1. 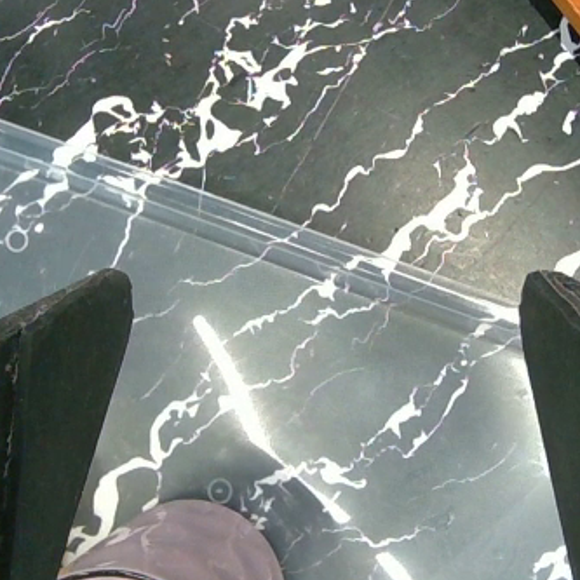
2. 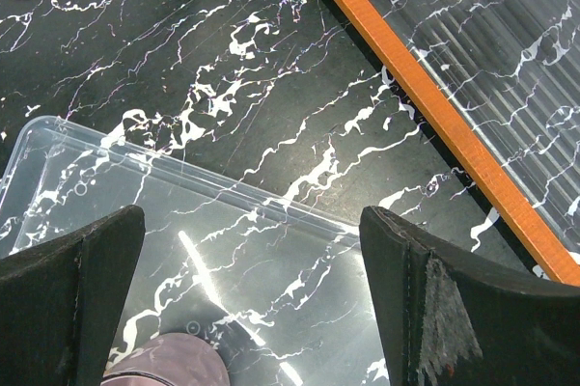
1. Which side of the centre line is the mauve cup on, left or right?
Left.
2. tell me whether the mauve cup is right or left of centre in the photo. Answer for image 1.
Left.
